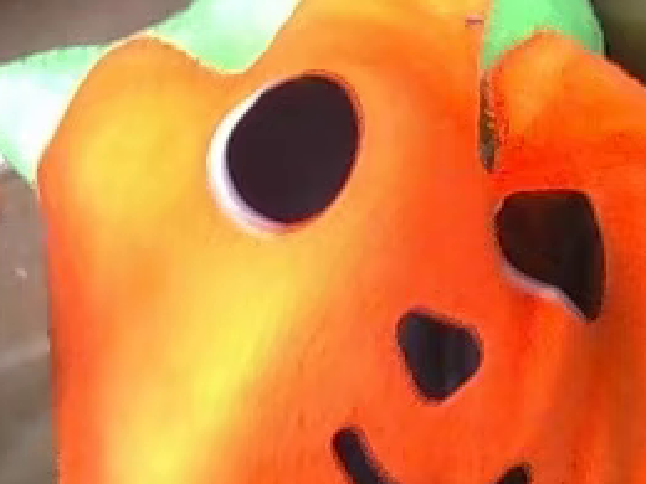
At what distance from the camera does the spot at (x=95, y=98) appear? Tell me briefly.
Answer:
Somewhere near 4.4 inches.
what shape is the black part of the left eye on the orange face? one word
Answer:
Oval
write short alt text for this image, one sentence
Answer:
Close-up of a smiling orange pumpkin face with black features and light green parts at the top.
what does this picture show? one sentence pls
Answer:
A bright orange jack-o'-lantern style item with a black-featured face and pale green bits along its top edge fills most of the view, with a blurry grayish-brown background at the left.
